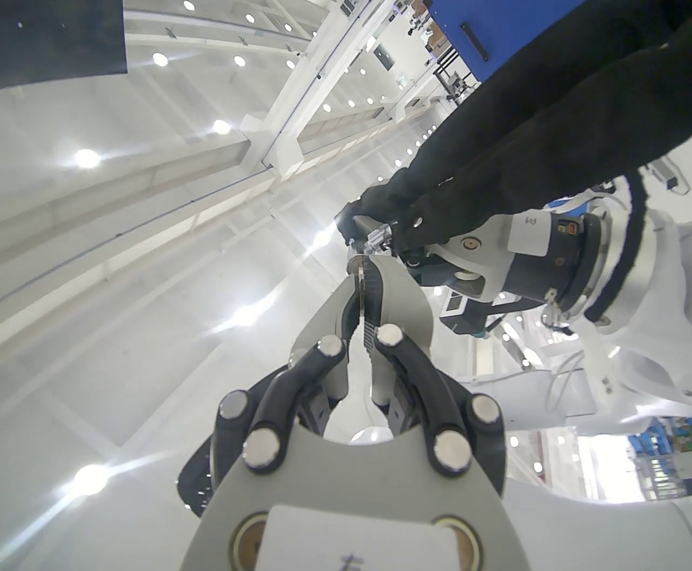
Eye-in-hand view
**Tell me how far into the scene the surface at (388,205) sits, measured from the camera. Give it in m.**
0.182

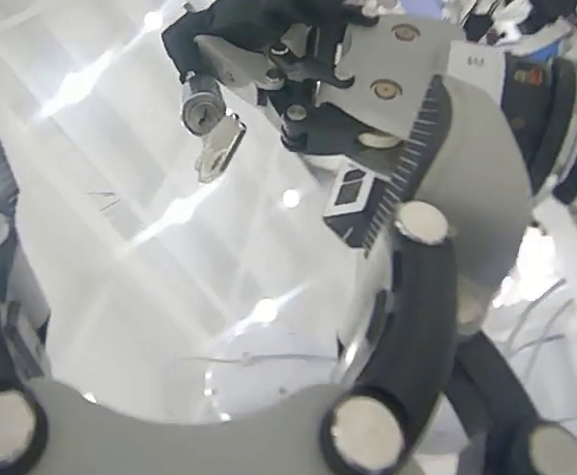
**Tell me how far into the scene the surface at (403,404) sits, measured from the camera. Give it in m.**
0.076

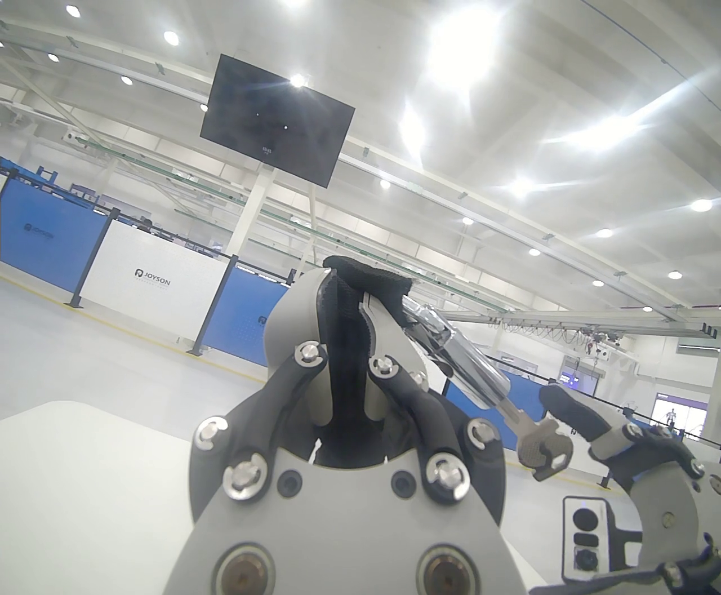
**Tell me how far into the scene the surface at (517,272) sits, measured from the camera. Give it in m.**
5.989

